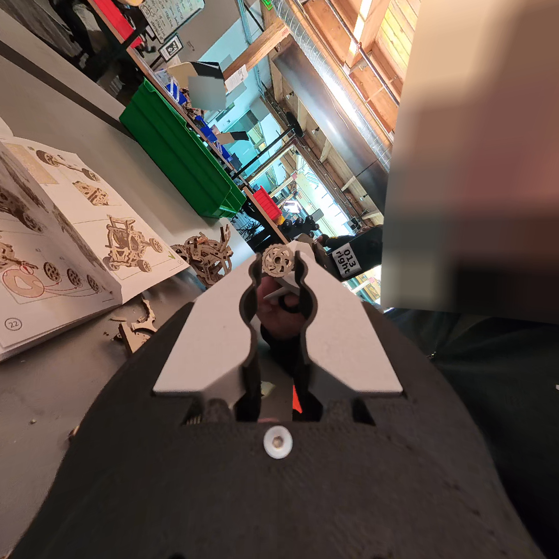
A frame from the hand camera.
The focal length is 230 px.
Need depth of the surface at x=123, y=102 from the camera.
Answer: 2223 millimetres
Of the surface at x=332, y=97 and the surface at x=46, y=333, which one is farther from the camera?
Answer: The surface at x=332, y=97
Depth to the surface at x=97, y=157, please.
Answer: 322 millimetres
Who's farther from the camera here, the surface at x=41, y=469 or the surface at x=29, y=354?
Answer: The surface at x=29, y=354
